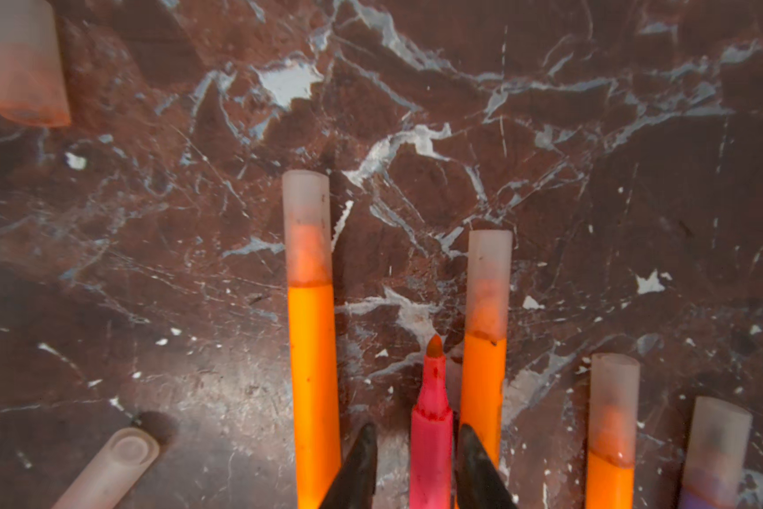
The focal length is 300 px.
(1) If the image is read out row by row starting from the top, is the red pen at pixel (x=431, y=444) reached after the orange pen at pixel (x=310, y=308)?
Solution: Yes.
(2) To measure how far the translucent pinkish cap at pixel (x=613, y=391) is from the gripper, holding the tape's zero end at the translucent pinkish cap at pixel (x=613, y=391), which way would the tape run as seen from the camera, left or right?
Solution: Left.
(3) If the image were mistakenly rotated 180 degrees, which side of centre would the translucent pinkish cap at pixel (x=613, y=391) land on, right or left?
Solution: Left.
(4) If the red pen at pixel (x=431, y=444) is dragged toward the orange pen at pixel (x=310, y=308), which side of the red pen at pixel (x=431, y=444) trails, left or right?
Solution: Right.
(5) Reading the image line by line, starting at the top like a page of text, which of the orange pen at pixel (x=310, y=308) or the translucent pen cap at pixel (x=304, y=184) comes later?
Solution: The orange pen.
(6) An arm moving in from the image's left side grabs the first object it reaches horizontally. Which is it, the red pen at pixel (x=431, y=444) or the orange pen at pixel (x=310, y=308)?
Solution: The orange pen.
